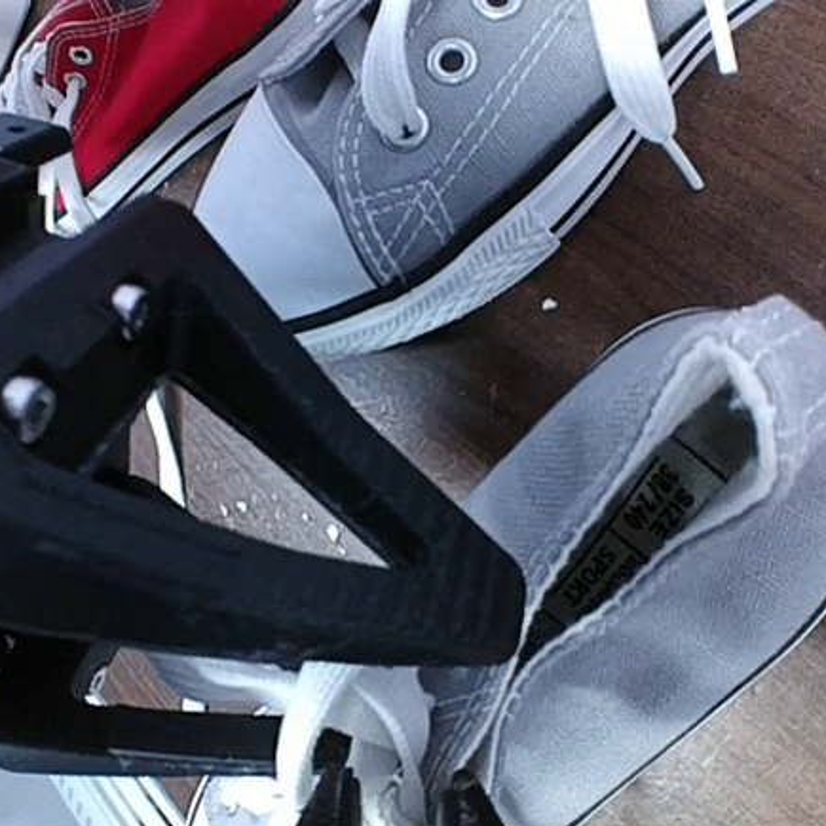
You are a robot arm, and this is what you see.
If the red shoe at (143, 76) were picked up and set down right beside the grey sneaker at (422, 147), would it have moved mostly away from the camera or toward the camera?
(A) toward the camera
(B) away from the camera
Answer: A
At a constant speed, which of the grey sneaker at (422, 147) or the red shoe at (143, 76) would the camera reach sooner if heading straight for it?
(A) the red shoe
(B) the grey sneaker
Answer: B
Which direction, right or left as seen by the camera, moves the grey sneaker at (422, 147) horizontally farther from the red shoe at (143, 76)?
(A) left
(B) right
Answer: B
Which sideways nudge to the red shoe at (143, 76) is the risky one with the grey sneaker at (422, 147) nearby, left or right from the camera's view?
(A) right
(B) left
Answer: A
